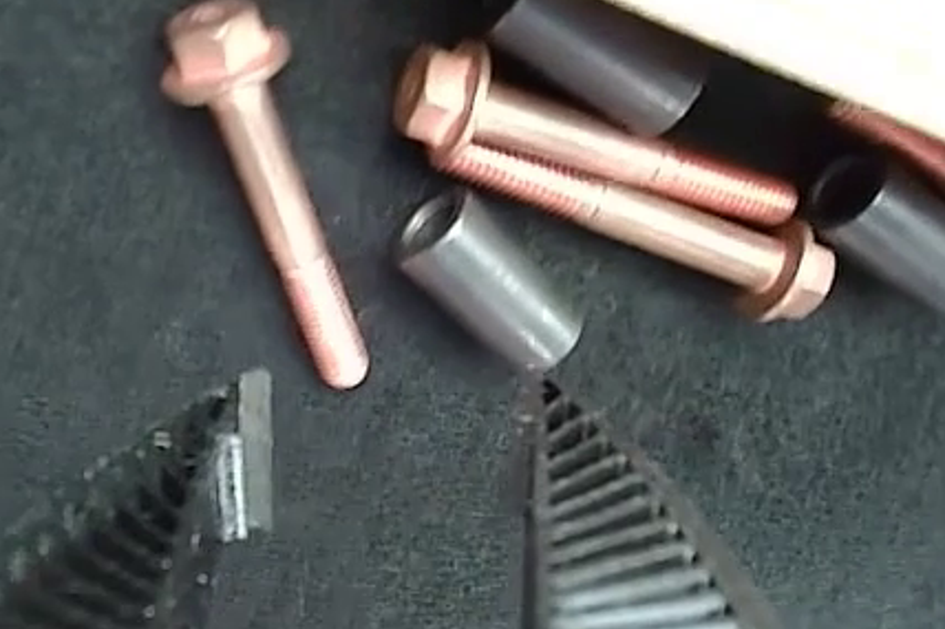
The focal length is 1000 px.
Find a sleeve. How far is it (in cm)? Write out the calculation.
Location: (491, 276)
Edge pixels: (416, 210), (564, 359)
Size in pixels = sqrt((564 - 416)^2 + (359 - 210)^2) = 210 px
Actual size: about 3.7 cm
Depth = focal length * actual size / size in pixels = 1000 * 3.7 / 210 = 17.6 cm
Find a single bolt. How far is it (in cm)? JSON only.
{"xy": [268, 188], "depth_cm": 16.2}
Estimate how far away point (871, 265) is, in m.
0.167
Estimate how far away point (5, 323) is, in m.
0.180
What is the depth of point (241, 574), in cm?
20.8
